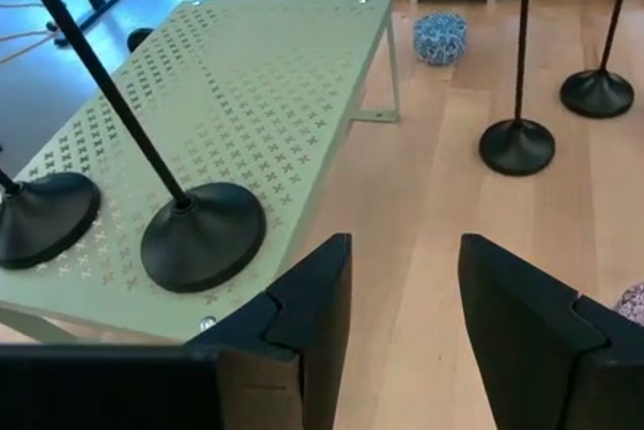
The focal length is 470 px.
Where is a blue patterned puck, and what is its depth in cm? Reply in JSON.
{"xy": [438, 28], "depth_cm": 55.1}
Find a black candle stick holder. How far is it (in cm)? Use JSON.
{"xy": [598, 94], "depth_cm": 47.3}
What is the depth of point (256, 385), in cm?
4.1
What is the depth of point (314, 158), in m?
0.29
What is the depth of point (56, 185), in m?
0.29
